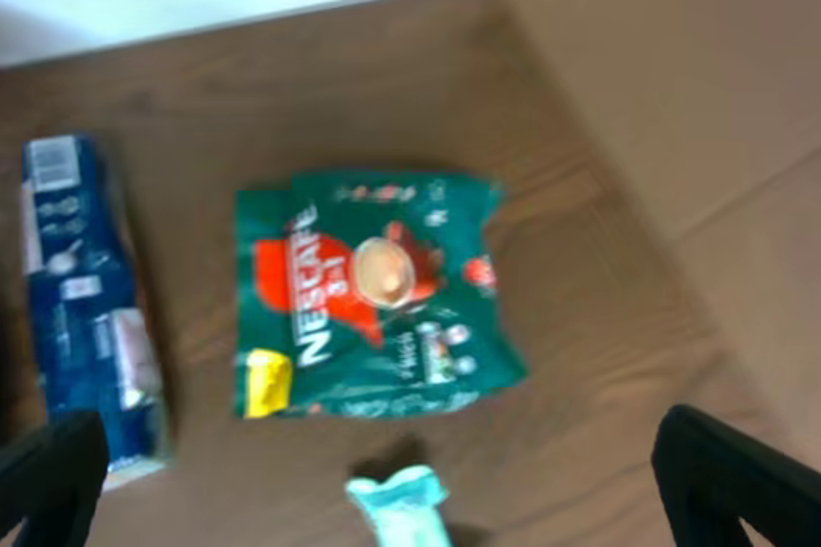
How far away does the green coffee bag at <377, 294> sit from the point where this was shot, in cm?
38.8 cm

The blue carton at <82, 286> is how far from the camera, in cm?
36.3 cm

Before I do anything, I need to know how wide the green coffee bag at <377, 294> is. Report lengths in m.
0.217 m

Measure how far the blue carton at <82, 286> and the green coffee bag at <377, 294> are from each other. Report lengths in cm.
21.7 cm

